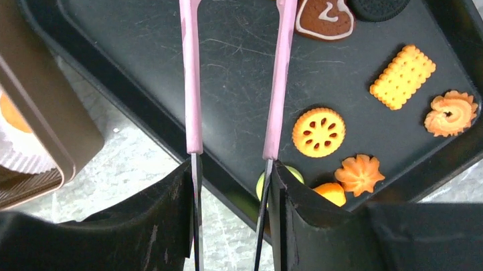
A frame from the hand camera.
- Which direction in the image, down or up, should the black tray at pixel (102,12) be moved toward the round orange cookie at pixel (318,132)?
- Down.
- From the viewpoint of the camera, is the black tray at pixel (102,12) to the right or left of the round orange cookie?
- Left.
